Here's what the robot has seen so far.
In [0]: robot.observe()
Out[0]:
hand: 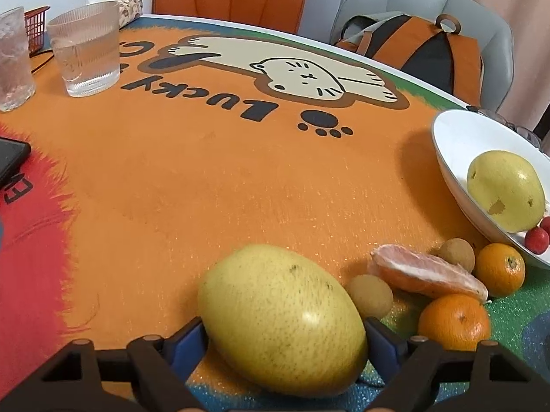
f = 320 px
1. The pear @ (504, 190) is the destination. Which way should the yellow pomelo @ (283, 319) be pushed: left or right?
right
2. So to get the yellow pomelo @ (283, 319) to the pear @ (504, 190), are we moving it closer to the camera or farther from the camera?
farther
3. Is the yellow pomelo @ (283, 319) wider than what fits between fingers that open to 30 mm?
yes
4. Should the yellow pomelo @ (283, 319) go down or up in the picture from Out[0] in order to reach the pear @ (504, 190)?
up
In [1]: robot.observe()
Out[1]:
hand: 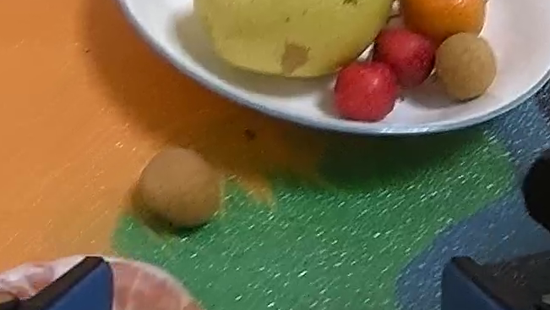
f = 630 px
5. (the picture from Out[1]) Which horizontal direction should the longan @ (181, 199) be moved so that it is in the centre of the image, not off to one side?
right
